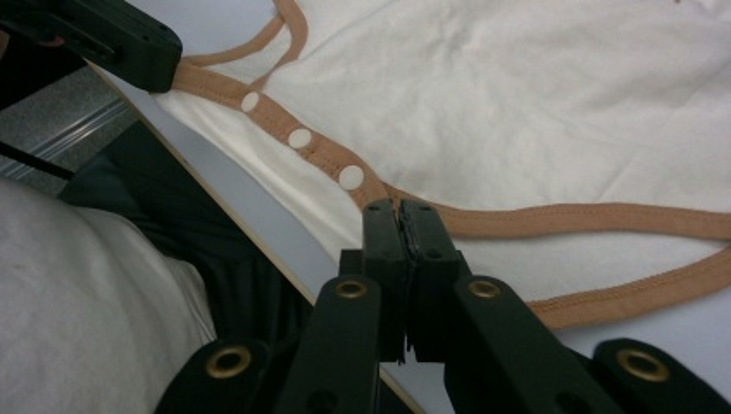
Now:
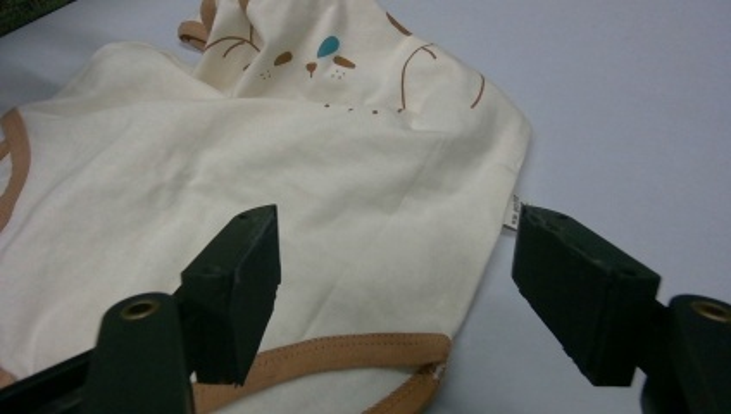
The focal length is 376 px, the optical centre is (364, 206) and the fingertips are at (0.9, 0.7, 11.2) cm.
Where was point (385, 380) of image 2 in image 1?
[692, 248]
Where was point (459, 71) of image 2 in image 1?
out of view
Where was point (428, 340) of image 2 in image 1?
out of view
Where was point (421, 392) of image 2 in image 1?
out of view
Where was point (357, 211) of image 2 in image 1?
[640, 100]
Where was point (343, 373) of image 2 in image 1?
[646, 235]
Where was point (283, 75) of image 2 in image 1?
out of view
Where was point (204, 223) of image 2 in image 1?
[478, 87]
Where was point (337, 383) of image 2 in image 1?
[639, 243]
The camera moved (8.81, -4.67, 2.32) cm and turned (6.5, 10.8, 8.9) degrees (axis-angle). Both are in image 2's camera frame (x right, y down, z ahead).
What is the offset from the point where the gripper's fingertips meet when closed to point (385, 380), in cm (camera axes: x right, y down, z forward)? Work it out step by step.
Match in image 1: (692, 248)
Lens distortion: small
Corrected for the turn = (692, 248) rotated by (-6.5, -10.8, -8.9) degrees = (592, 243)
Shift in x = 592 - 385 = 207 px
Pixels from centre = 592 - 364 = 228 px
Depth = (focal length · move right - pixels from centre · move ahead) / shift = (376 · 8.81 - 228 · 2.32) / 207 = (3312.56 - 528.96) / 207 = 2783.6 / 207 = 13.4 cm
Right of the camera = (x - centre x) · depth / focal length = (385 - 364) · 13.4 / 376 = 0.7 cm
Down from the camera = (y - centre y) · depth / focal length = (380 - 206) · 13.4 / 376 = 6.2 cm
From the fingertips = (right, down, depth) - fingertips = (0.7, 6.2, 13.4) - (0.9, 0.7, 11.2) = (-0.2, 5.5, 2.2) cm
Between the fingers? no
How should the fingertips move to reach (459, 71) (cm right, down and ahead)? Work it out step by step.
Match in image 1: out of view, so can't triangulate
Estimated depth ≈ 21.4 cm
Right of the camera = (x - centre x) · depth / focal length = (459 - 364) · 21.4 / 376 = 5.4 cm
Down from the camera = (y - centre y) · depth / focal length = (71 - 206) · 21.4 / 376 = -7.7 cm
From the fingertips = (right, down, depth) - fingertips = (5.4, -7.7, 21.4) - (0.9, 0.7, 11.2) = (4.5, -8.4, 10.2) cm
Between the fingers? no
